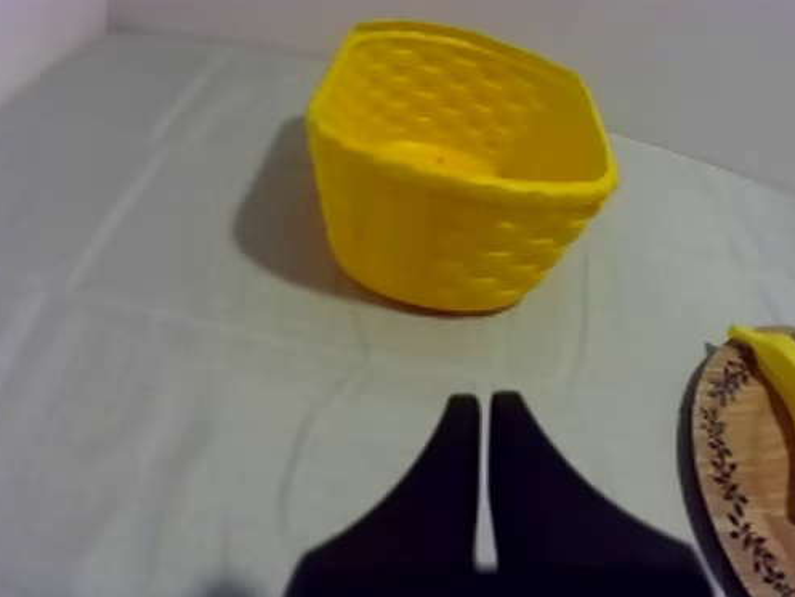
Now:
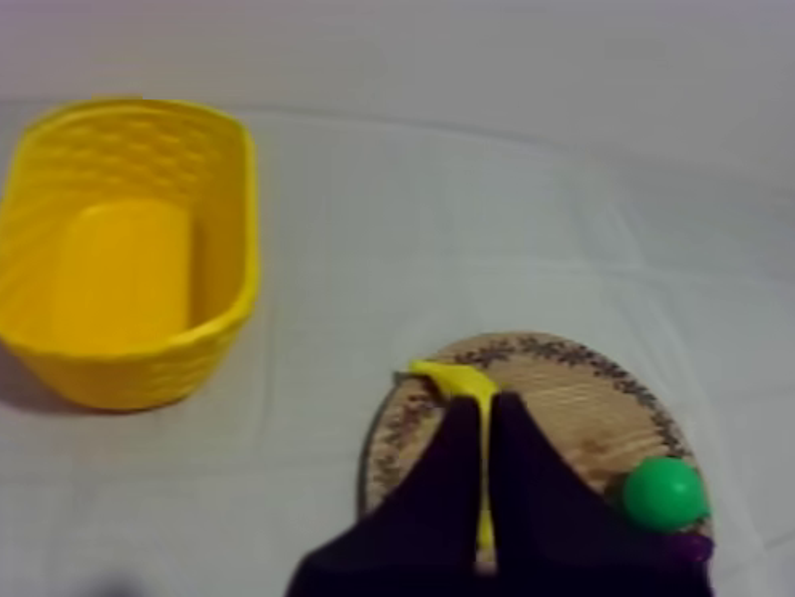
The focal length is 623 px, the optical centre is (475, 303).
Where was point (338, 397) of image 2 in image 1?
[653, 353]
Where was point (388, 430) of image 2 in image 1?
[711, 385]
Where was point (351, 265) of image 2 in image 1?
[655, 250]
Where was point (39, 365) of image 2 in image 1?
[362, 194]
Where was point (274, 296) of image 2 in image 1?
[583, 256]
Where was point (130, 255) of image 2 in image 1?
hidden
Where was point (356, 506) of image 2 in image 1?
[676, 456]
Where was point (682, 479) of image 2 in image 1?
out of view
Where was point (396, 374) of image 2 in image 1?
[708, 346]
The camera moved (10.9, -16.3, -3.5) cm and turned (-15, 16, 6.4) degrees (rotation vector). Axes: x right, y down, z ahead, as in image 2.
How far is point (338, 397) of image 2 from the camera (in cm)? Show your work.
Same point in image 1: (653, 353)
Lens distortion: small
Corrected for the turn = (653, 353) rotated by (15, -16, -6.4) degrees = (470, 179)
Shift in y = 179 − 397 = -218 px
Pixels from centre = 179 − 303 = -124 px
Depth = (focal length × move down − pixels from centre × move ahead) ÷ shift = (623 × (-16.3) − (-124) × (-3.5)) ÷ (-218) = (-10154.9 − 434) ÷ (-218) = -10588.9 ÷ (-218) = 48.6 cm
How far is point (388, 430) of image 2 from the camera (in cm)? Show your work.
Same point in image 1: (711, 385)
Lens distortion: too large to triangulate
Depth by eye ≈ 46.6 cm
